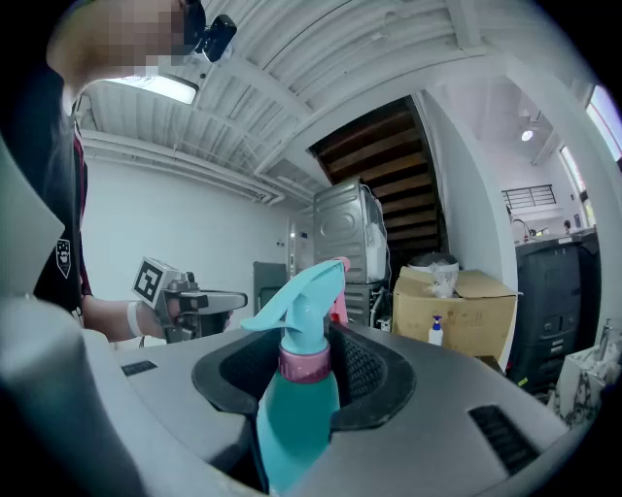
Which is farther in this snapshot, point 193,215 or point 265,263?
point 265,263

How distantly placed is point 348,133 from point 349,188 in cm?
87.3

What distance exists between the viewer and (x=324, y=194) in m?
1.30

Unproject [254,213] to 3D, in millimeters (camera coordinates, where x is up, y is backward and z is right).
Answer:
(609, -2465, -985)

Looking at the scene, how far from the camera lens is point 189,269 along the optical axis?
63.74 inches

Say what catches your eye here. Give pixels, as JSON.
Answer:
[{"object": "spray bottle", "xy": [296, 409]}]

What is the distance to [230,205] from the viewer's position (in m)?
2.15

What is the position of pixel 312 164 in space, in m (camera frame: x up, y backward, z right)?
(1.113, -1.811, 0.035)

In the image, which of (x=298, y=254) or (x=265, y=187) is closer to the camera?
(x=265, y=187)

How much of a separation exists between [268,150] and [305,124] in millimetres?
754

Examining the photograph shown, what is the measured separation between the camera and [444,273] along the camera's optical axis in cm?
55.7

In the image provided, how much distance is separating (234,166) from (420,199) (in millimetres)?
2756

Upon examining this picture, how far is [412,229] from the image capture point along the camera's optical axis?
2058mm

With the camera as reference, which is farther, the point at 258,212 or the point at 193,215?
the point at 258,212

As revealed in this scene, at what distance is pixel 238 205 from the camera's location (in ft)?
7.40

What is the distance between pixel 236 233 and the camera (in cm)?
218.4

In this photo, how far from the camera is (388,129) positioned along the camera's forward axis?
120.3cm

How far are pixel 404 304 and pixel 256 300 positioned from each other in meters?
2.05
